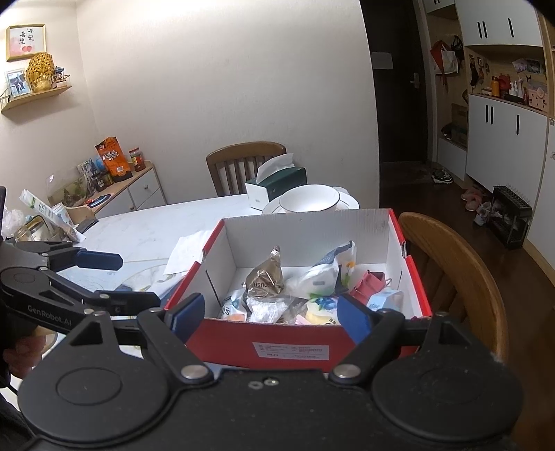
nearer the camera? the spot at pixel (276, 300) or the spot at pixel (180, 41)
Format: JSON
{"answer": "spot at pixel (276, 300)"}

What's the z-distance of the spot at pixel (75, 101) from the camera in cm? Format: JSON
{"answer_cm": 105.5}

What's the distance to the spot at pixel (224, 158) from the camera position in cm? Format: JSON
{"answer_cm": 134.5}

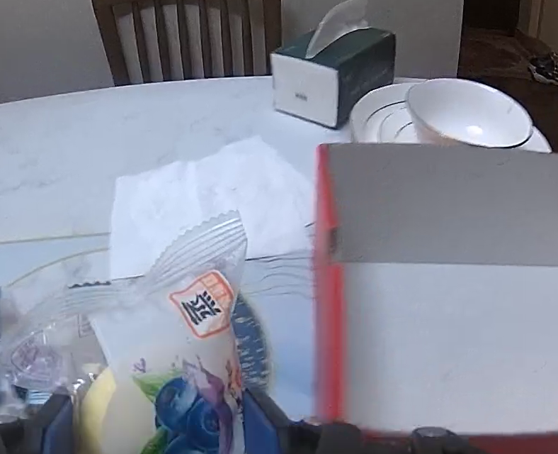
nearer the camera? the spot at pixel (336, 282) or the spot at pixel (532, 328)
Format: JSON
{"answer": "spot at pixel (336, 282)"}

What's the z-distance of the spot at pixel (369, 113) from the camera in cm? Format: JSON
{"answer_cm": 52.0}

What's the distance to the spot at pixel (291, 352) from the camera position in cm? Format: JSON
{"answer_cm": 36.2}

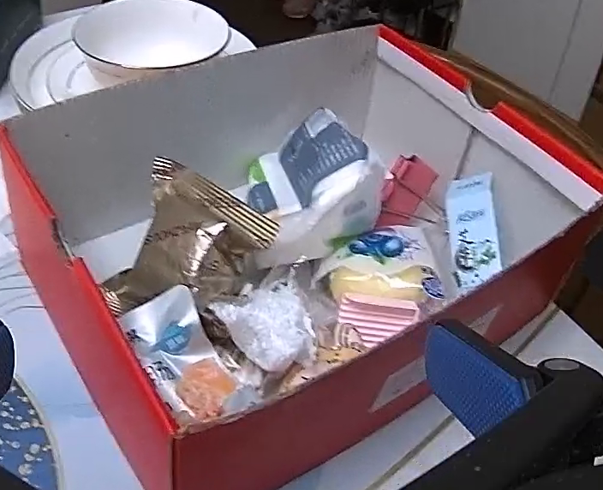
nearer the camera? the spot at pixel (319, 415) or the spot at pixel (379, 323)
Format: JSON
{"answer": "spot at pixel (319, 415)"}

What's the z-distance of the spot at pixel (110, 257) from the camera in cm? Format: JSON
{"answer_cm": 40.0}

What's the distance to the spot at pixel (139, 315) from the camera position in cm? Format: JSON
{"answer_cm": 33.1}

